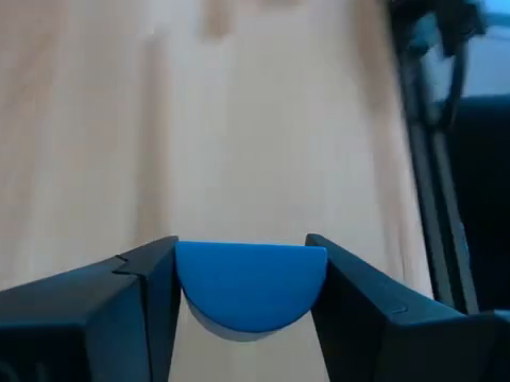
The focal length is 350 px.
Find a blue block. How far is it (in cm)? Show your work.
Position in the image: (250, 285)
Edge pixels: (183, 289), (318, 295)
Apparent size = sqrt((318 - 183)^2 + (295 - 289)^2) = 135 px
Real size ≈ 3.5 cm
Depth = focal length * real size / apparent size = 350 * 3.5 / 135 = 9.1 cm
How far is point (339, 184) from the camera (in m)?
0.170
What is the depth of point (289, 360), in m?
0.141
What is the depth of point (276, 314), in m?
0.090
